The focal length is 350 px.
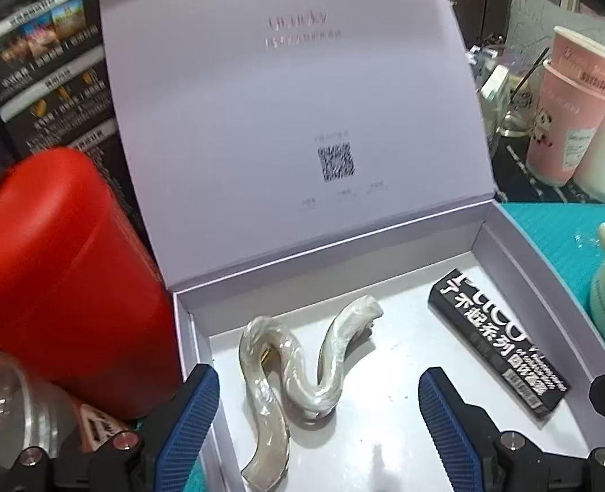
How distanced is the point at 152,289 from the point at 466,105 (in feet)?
0.73

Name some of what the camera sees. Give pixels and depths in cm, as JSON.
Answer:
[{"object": "pearly wavy hair clip", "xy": [294, 377], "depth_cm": 16.7}, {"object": "black lip-gloss carton", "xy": [500, 349], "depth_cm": 18.2}, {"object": "pale lilac gift box", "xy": [197, 343], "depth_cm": 19.6}, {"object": "red canister", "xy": [55, 280], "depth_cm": 11.2}]

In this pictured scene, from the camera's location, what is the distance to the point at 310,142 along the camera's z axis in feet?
0.61

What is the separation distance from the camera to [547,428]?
0.16 metres

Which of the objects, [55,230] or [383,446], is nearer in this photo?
[55,230]

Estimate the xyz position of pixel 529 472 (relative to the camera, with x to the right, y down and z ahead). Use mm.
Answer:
(50, 49, 53)

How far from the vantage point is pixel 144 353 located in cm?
16.7

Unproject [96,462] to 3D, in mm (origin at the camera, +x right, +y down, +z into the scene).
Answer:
(-50, 49, 60)

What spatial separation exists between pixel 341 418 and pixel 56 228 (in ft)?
0.58

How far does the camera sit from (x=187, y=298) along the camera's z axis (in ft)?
0.63

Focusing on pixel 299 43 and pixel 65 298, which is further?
pixel 299 43

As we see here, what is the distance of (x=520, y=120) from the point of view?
382mm

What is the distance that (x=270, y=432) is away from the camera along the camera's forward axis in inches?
5.97

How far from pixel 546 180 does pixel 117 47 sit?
41.7cm

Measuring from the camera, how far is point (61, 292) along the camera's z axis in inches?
4.59

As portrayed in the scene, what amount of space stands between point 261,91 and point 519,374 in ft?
0.72

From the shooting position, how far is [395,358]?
0.21 m
